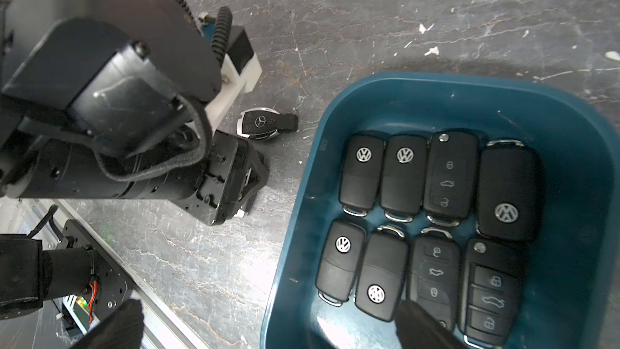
Not the length, the width: how wide is the BMW key at (363, 156)? A rough figure will do. Use a full sentence.
From the image, the width of the BMW key at (363, 156) is estimated at 0.03 m.
